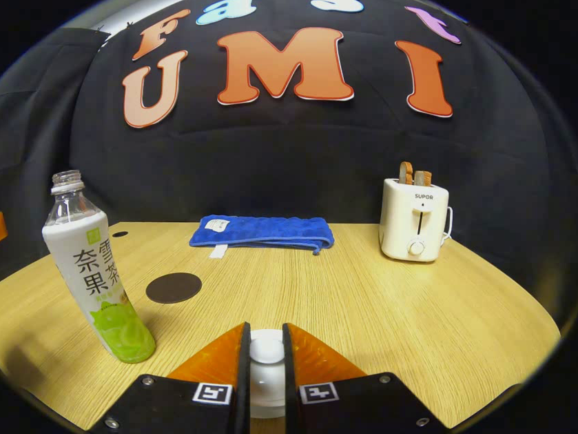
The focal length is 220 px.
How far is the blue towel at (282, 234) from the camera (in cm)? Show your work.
Physical size ≈ 34.0 cm
Edges: (195, 233), (333, 236)
Size in the image = √((333 − 195)² + (236 − 233)²) = 138 px
Distance from the camera = focal length × physical size ÷ size in the image = 220 × 34.0 ÷ 138 = 54.2 cm
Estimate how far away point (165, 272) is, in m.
0.374
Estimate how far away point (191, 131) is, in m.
0.575
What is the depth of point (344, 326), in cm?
21.9
